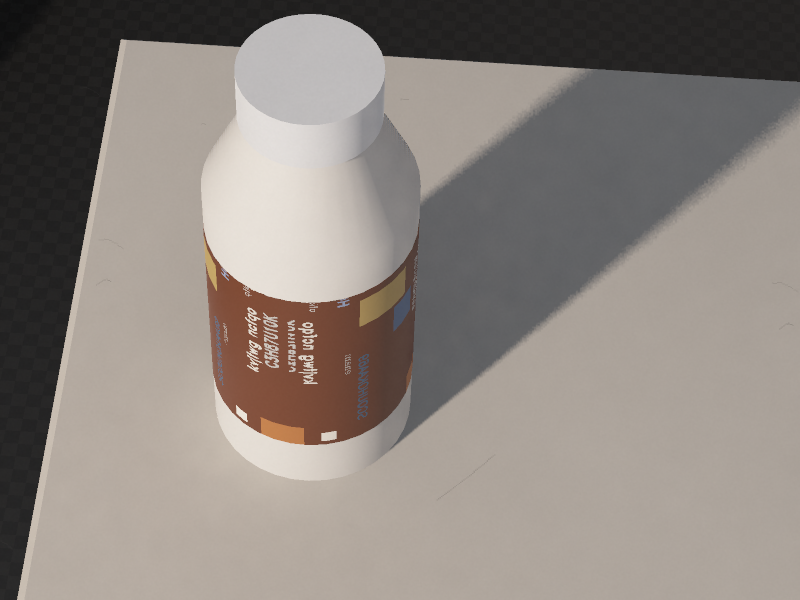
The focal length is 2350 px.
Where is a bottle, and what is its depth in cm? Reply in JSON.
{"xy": [311, 254], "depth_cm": 47.8}
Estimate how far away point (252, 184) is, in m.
0.475
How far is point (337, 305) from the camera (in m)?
0.491
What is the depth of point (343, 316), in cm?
49.5
